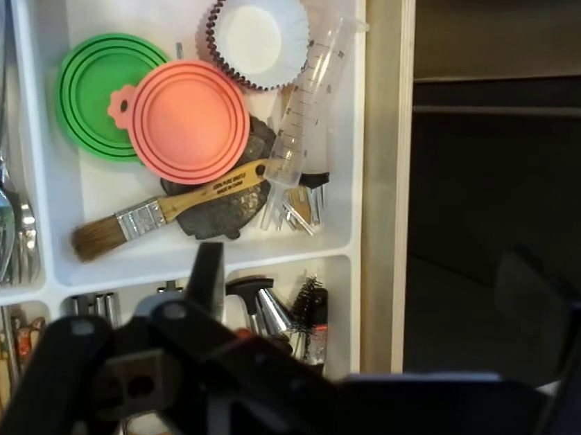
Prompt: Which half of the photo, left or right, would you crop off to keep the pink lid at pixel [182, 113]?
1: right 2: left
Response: 1

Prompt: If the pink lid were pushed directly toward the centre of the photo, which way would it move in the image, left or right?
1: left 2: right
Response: 2

